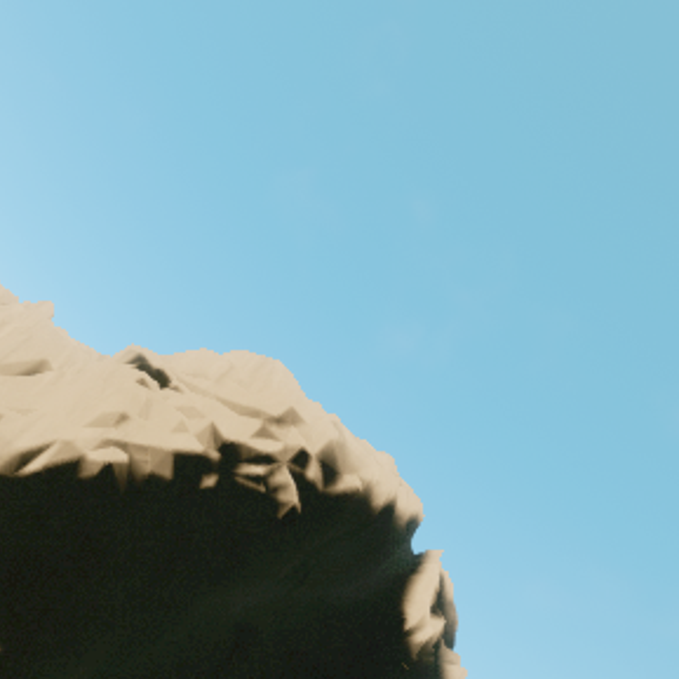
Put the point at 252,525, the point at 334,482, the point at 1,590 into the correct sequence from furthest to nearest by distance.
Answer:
the point at 334,482 → the point at 252,525 → the point at 1,590

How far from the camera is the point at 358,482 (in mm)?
21219

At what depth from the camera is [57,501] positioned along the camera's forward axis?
15.3 metres

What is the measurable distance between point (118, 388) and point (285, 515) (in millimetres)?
5313

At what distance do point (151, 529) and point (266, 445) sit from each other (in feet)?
12.7

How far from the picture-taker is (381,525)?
74.3 feet

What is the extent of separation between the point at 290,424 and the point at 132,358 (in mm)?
4627

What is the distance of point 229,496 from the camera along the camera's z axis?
18.9 meters

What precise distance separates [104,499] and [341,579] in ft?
30.9

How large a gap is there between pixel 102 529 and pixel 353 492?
24.8ft

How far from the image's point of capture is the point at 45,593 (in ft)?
49.2

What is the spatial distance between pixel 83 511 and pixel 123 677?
4890mm

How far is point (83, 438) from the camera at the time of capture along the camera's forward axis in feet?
51.8

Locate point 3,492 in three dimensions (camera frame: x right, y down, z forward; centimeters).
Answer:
(-719, 324, 1514)

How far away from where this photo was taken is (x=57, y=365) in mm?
19851

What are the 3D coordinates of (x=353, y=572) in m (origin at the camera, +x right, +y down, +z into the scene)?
(0.15, 6.77, 23.00)

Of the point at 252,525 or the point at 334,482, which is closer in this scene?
the point at 252,525

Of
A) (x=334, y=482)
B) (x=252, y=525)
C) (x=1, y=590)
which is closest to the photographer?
(x=1, y=590)

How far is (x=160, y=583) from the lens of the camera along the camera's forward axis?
17.3 metres

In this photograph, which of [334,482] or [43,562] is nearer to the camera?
[43,562]

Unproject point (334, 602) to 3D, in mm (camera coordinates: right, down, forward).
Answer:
(-395, 7691, 23006)

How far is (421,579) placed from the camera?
23.8m

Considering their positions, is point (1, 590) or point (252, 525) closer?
point (1, 590)
